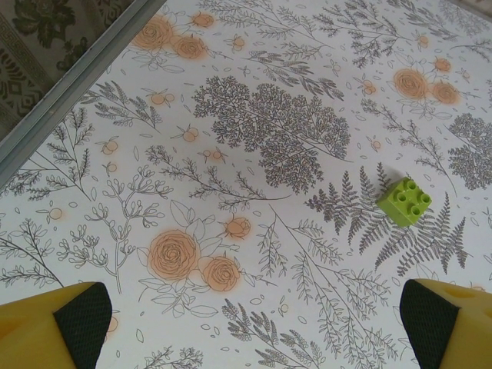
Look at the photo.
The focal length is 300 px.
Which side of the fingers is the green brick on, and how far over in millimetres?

133 millimeters to the right.

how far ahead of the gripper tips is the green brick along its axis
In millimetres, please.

~158 millimeters.

